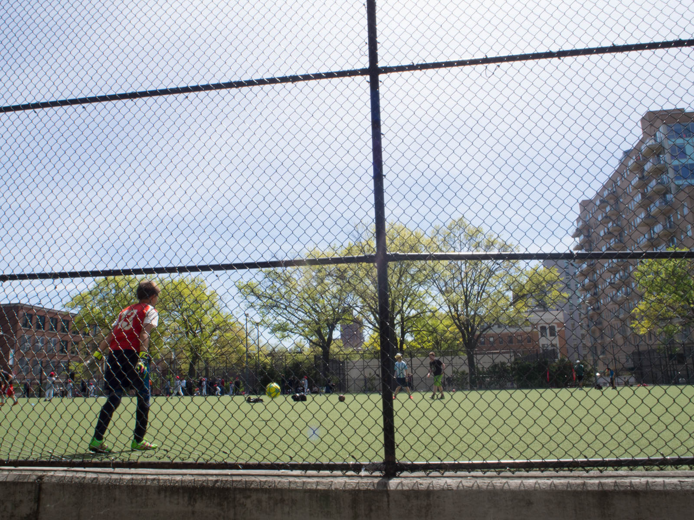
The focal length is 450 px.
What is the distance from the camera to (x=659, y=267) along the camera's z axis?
81.7 feet

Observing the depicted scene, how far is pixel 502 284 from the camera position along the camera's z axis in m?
17.8

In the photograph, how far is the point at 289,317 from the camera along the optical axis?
24469 millimetres

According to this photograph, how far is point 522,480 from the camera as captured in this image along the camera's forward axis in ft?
7.33

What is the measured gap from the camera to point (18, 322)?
11.8ft

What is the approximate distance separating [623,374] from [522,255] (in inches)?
1060

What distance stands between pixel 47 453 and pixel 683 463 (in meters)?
4.91

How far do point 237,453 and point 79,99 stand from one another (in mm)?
3370

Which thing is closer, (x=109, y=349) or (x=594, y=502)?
(x=594, y=502)

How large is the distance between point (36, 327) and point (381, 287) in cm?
422

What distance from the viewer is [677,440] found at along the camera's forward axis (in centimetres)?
450

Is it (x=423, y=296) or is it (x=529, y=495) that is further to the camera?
(x=423, y=296)

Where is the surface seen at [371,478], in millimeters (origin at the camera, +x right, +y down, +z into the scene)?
(130, 1160, 2406)

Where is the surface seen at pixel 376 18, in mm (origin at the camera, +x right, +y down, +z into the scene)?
(194, -1597, 2996)

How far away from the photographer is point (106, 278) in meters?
3.49

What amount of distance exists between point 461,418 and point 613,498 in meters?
5.75

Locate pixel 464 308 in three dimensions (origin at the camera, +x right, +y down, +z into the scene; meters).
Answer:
(5.13, 2.13, 19.80)

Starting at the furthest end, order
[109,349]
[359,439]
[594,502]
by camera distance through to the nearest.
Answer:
[359,439] > [109,349] > [594,502]

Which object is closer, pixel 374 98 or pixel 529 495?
pixel 529 495

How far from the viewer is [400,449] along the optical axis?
430 centimetres

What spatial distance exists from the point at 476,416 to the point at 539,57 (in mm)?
6498

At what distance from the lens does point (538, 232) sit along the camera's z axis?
10.2ft

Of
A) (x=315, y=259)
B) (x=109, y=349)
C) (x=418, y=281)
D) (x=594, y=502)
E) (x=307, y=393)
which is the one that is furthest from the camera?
(x=307, y=393)
